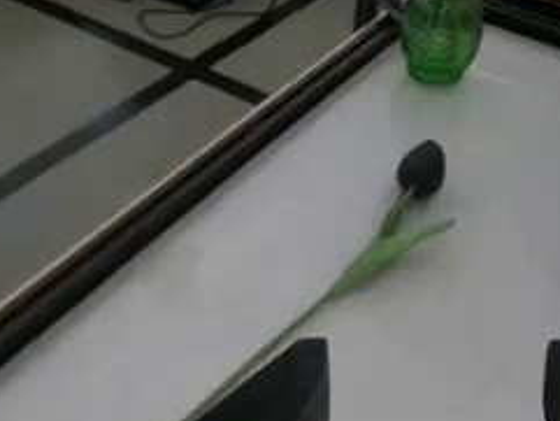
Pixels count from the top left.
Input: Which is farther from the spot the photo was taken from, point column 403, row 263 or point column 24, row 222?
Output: Point column 24, row 222
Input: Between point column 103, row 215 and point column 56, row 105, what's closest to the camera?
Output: Point column 103, row 215
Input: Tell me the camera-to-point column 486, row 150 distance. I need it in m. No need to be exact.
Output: About 0.61 m
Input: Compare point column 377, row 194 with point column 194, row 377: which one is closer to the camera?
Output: Point column 194, row 377
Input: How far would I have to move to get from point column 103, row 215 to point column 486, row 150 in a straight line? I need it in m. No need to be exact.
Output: About 1.33 m
